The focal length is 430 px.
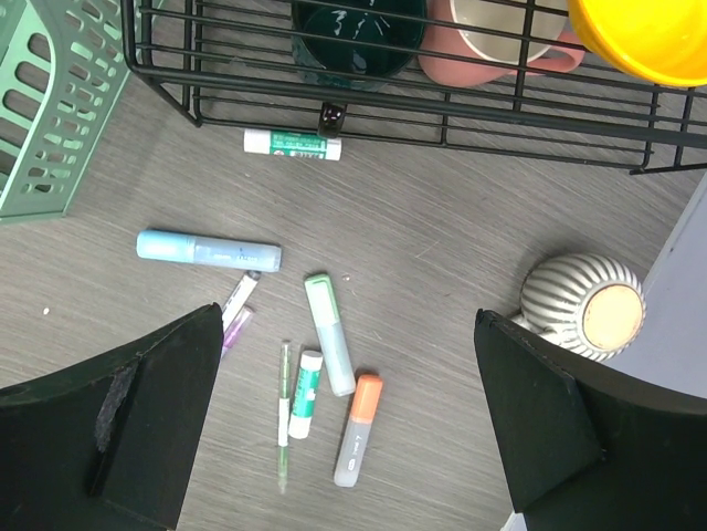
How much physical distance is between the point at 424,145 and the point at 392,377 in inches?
8.80

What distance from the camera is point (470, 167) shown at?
0.406 metres

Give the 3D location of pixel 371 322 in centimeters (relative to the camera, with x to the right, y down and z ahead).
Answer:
(1.6, 5.5, 41.6)

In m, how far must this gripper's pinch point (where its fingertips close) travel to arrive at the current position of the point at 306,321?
0.261

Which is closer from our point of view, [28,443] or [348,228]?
[28,443]

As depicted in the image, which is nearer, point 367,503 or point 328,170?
point 328,170

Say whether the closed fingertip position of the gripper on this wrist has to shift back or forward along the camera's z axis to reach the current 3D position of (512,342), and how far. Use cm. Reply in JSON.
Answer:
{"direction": "back", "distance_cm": 3.6}

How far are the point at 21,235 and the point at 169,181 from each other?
126mm

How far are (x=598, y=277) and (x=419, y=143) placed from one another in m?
0.193

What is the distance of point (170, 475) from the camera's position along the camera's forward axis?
10.7 cm

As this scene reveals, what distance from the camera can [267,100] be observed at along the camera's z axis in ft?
1.198

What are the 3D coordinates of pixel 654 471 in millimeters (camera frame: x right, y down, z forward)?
(42, 29, 60)

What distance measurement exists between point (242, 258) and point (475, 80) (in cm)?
23.7

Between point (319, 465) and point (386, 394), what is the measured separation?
98 mm

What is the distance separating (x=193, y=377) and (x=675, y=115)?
20.15 inches

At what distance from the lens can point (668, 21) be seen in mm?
236

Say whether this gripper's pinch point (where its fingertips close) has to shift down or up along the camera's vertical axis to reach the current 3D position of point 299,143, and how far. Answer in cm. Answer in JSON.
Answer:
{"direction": "up", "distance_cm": 11.9}

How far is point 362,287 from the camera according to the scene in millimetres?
408

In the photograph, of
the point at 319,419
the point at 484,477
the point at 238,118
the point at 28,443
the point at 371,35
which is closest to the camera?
the point at 28,443

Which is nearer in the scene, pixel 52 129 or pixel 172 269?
pixel 52 129

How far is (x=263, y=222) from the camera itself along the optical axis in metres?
0.383

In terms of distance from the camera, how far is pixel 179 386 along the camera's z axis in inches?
4.41

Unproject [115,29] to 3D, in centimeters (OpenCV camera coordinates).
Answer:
(-16.6, -16.3, 29.6)

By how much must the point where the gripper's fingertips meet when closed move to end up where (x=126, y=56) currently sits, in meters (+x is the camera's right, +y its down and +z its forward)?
(-0.102, -0.113, 0.047)

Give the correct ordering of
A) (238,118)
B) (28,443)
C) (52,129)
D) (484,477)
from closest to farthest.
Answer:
(28,443) → (52,129) → (238,118) → (484,477)

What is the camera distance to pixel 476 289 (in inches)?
16.86

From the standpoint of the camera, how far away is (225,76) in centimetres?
21.2
